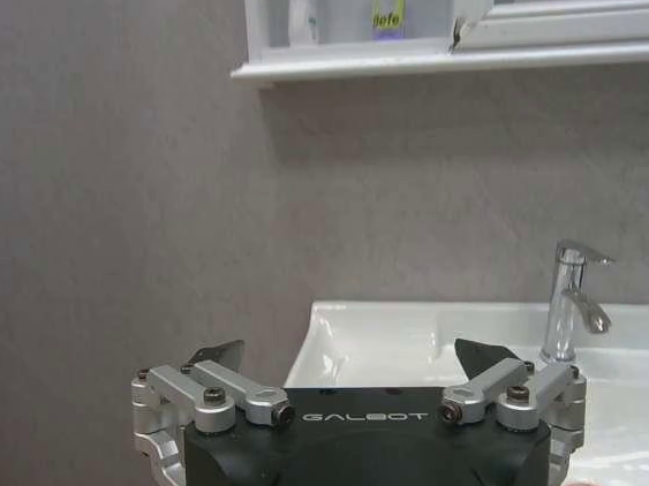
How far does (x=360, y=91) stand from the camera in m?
0.69

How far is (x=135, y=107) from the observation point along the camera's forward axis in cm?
74.8

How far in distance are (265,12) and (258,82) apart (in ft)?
0.36

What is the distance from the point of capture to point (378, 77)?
68.6 centimetres

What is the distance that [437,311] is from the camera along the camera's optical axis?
29.16 inches

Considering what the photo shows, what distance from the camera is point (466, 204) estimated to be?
71.4 centimetres

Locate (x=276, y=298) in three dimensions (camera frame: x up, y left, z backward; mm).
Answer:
(-98, 85, -798)

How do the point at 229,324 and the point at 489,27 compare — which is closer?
the point at 489,27

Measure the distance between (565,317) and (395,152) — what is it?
0.35m

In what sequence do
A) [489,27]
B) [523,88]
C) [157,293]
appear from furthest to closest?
[157,293] → [523,88] → [489,27]

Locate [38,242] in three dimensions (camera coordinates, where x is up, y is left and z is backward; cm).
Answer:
(0.1, 53.0, -83.5)

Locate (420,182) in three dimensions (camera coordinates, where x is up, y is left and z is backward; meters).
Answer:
(0.096, -0.151, -0.715)

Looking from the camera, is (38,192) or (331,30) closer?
(331,30)

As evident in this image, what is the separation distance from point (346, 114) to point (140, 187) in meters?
0.38

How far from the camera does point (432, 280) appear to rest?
75.2cm

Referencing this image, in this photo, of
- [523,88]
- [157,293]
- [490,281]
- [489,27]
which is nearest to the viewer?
[489,27]

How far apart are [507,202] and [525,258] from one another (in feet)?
0.32

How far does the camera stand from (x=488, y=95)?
2.199ft

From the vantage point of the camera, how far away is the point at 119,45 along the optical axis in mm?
727

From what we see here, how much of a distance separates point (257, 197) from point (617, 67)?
1.872 feet

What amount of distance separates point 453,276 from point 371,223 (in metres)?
0.16

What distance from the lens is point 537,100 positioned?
66.3cm

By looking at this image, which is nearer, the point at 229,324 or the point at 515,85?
the point at 515,85
